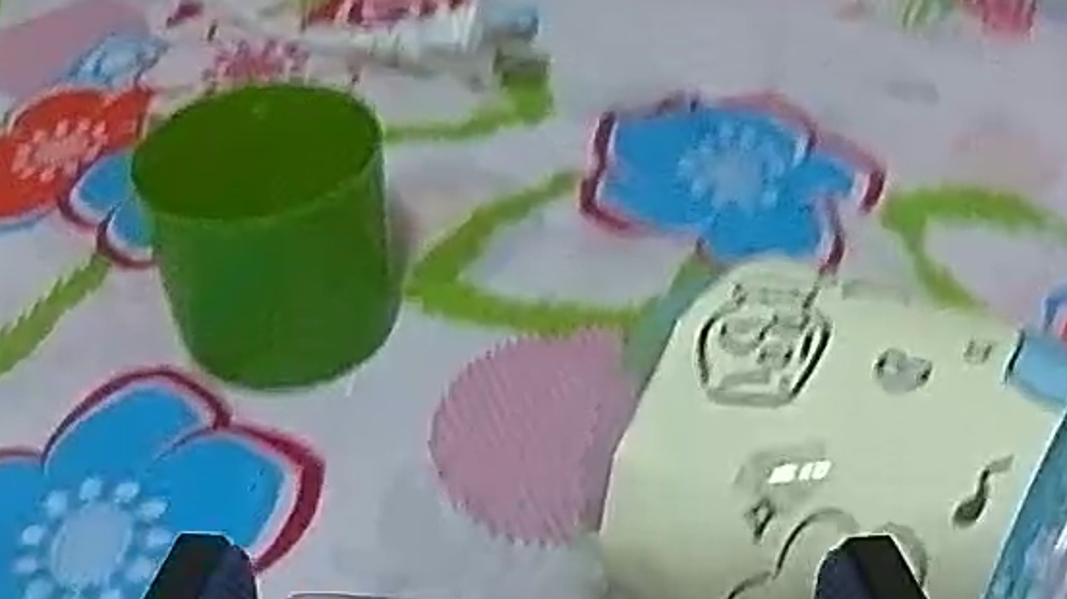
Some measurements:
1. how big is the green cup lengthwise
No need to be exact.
Approximately 66 mm.
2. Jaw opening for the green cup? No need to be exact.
Probably around 47 mm.
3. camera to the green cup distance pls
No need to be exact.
Around 222 mm.
